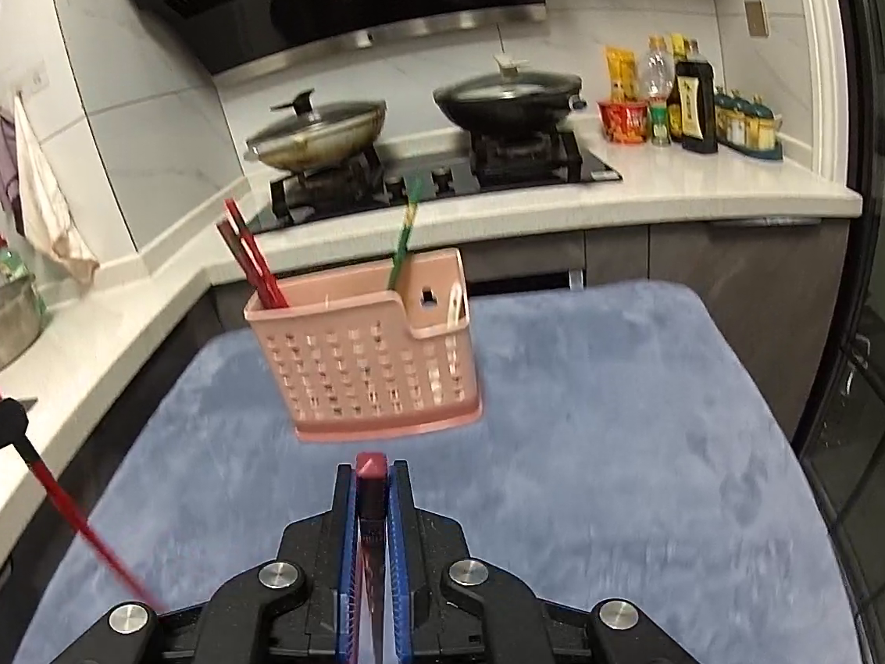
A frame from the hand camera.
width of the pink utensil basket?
I'd say 17.9 centimetres.
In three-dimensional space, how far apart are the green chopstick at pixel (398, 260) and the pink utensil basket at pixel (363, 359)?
Around 9.0 centimetres.
